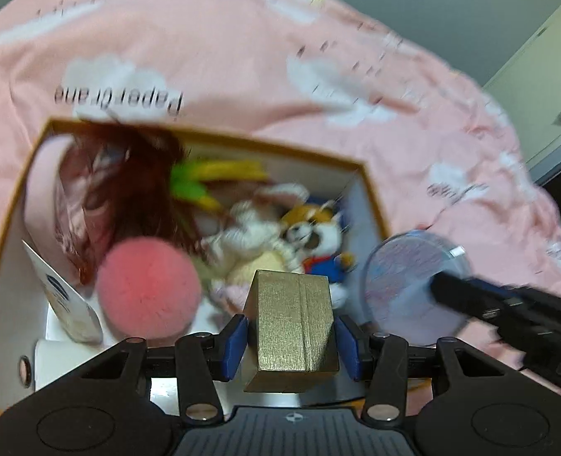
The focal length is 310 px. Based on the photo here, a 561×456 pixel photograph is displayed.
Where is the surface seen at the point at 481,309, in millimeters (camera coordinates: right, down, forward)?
(98, 39, 125)

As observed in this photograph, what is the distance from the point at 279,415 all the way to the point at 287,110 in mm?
414

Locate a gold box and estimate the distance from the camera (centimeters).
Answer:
[294, 327], 13.0 centimeters

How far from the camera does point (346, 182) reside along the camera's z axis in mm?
316

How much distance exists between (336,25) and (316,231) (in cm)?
66.9

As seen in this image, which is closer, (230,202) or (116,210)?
(116,210)

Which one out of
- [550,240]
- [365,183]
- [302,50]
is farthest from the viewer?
[550,240]

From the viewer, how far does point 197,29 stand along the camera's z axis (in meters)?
0.35

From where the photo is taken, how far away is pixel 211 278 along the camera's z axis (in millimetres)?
263

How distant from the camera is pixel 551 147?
142.4cm

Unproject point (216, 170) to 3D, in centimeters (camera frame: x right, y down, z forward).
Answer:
(-5.2, -4.7, 24.7)

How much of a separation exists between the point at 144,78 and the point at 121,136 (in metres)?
0.16

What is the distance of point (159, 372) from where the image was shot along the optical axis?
8.6 cm

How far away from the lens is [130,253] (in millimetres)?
206

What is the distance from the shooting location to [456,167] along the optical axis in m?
0.49

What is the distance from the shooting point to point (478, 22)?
4.861 feet

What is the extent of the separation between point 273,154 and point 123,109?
0.20 meters

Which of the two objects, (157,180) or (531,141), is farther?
(531,141)
